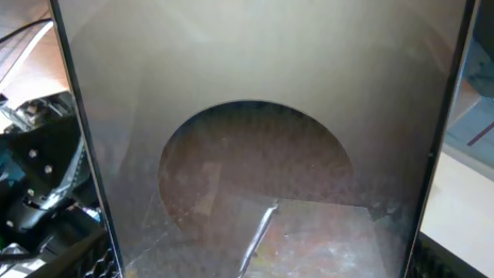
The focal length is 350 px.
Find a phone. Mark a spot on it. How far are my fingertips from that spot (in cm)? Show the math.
Where the fingertips would meet: pixel (259, 249), depth ≈ 9.5 cm
Phone: pixel (263, 55), depth ≈ 6.9 cm
Forward = object depth - fingertip depth = 6.9 - 9.5 = -2.6 cm
Right of the fingertips ≈ 0.1 cm
Down from the fingertips ≈ -4.8 cm
Distance = √(forward² + right² + down²) = √((-2.6)² + 0.1² + (-4.8)²) = 5.5 cm
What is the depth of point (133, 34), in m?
0.069
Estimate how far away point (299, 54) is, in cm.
6.8
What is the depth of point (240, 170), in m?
0.083
